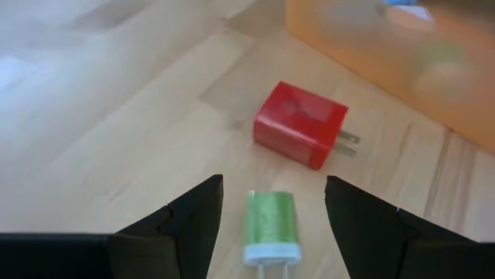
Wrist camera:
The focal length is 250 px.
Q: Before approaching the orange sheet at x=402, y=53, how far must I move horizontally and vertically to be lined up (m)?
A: 0.110 m to the right, 0.054 m up
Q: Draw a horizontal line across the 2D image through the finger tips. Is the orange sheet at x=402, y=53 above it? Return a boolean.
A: true
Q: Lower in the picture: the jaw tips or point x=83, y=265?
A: point x=83, y=265
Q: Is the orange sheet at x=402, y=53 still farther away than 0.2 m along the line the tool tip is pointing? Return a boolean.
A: false
